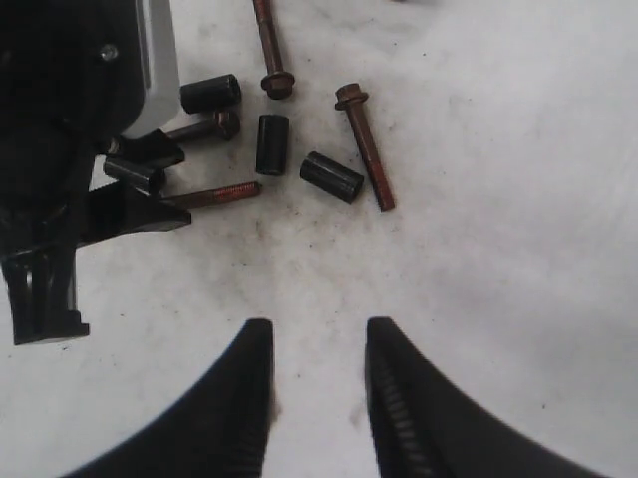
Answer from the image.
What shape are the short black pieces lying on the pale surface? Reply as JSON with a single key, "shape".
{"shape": "cylinder"}
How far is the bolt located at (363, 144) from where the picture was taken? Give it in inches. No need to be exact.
11 in
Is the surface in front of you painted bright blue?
No, it's a pale whitish colour.
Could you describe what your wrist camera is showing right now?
Several reddish-brown bolts and short black cylinders lie scattered on a pale, speckled surface. A large dark object with angular parts covers much of the left side, and two blurry dark gripper fingers reach in from the bottom edge.
